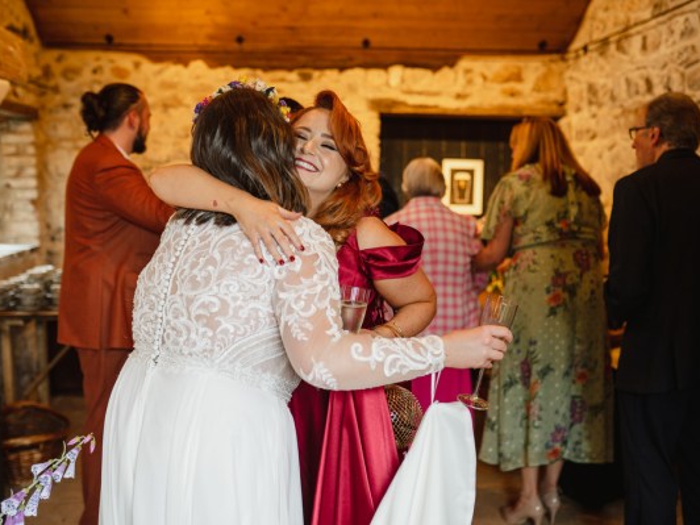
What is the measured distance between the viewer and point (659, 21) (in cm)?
434

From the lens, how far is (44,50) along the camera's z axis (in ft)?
17.5

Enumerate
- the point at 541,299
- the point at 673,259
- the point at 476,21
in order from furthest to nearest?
the point at 476,21 → the point at 541,299 → the point at 673,259

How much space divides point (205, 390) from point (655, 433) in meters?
1.92

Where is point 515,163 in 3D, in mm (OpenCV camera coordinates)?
(783, -468, 3510)

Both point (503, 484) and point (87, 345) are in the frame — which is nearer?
point (87, 345)

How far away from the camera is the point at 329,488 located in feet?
5.58

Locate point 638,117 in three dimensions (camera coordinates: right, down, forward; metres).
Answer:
(1.12, -0.56, 2.87)

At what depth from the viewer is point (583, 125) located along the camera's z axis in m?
5.40

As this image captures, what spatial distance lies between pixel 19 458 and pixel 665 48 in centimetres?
419

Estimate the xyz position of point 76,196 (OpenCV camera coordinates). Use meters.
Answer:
(-1.12, -0.27, 3.01)

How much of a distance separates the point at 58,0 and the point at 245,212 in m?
4.27

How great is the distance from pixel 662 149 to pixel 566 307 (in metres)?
0.92

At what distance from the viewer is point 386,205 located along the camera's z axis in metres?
4.42

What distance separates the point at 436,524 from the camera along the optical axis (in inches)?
61.1

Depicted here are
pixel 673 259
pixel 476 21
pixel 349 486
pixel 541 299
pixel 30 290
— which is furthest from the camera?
pixel 476 21

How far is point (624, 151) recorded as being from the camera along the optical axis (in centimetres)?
480

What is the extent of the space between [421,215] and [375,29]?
6.71ft

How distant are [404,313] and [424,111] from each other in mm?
3771

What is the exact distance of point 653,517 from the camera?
9.00ft

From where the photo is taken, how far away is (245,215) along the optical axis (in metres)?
1.46

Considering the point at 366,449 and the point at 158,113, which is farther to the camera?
the point at 158,113

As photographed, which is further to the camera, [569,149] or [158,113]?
[158,113]
